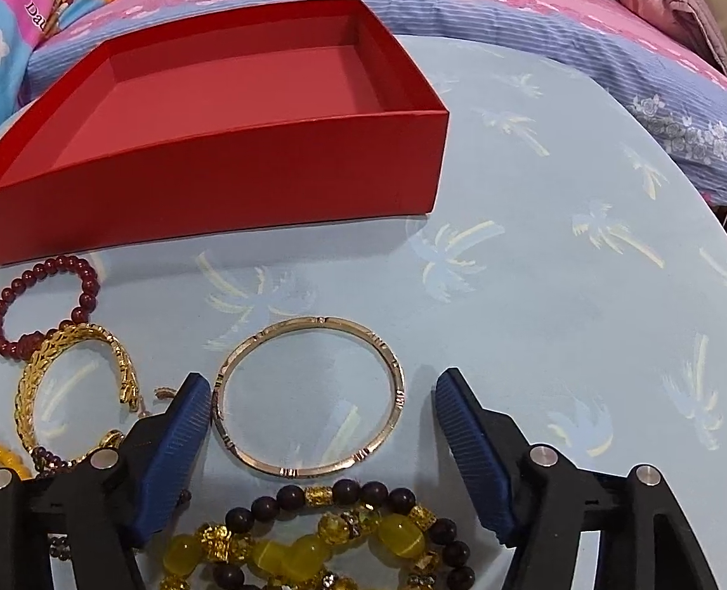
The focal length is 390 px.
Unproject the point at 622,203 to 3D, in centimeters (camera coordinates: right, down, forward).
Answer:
(14.9, -5.0, 18.4)

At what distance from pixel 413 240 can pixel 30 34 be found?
1.976 ft

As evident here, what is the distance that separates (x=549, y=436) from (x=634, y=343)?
0.060 meters

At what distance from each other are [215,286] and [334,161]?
6.6cm

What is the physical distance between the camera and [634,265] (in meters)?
0.158

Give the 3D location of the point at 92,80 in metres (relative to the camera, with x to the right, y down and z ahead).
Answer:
(-0.226, -0.183, 0.237)

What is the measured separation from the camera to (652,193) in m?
0.193

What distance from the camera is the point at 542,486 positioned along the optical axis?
0.226ft

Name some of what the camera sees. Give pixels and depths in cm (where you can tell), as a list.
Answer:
- yellow-and-dark bead bracelet (322, 558)
- empty red box (221, 108): 23.2 cm
- dark red bead bracelet (43, 305)
- gold woven bangle (68, 393)
- thin gold bangle (309, 400)

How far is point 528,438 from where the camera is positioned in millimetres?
114

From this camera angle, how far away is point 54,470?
3.58 inches

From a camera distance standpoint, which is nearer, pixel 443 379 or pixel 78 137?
pixel 443 379

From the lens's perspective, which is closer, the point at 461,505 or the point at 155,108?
the point at 461,505

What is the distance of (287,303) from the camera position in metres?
0.142

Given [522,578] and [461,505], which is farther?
[461,505]

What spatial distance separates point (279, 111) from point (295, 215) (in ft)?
0.358

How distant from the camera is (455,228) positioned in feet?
0.545

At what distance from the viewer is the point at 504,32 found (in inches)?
13.55
